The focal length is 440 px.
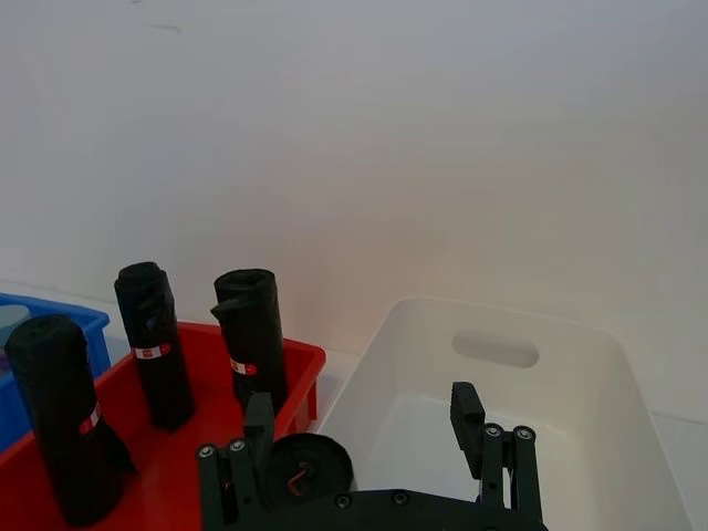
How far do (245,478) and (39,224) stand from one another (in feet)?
2.092

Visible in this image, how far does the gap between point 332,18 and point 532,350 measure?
34.6 centimetres

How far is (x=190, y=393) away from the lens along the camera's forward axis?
1.380ft

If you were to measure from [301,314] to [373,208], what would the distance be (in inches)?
6.57

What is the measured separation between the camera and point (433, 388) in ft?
1.446

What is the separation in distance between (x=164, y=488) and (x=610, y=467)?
34.7cm

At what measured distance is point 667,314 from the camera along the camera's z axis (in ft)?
1.283

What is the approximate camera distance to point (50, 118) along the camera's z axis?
1.710 feet

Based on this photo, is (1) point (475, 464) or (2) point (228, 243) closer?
(1) point (475, 464)

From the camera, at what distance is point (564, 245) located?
395 mm

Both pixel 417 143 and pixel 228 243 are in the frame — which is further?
pixel 228 243

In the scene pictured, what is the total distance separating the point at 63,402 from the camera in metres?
0.276

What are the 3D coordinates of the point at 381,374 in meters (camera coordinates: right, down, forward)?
(0.025, 0.096, 0.385)

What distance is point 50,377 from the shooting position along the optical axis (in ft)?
0.874

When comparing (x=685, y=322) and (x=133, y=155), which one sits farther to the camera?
(x=133, y=155)

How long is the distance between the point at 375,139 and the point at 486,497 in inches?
13.63

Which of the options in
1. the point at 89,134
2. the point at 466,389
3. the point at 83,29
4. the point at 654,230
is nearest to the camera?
the point at 466,389

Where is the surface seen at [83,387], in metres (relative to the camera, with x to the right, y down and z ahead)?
(-0.177, 0.080, 0.285)

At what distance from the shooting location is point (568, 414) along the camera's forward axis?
0.394 metres

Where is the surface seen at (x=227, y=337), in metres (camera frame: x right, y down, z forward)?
(-0.098, 0.057, 0.342)

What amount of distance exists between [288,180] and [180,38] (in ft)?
0.575

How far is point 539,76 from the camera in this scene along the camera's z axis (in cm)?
34.9

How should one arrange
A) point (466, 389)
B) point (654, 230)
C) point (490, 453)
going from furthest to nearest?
point (654, 230) > point (466, 389) > point (490, 453)
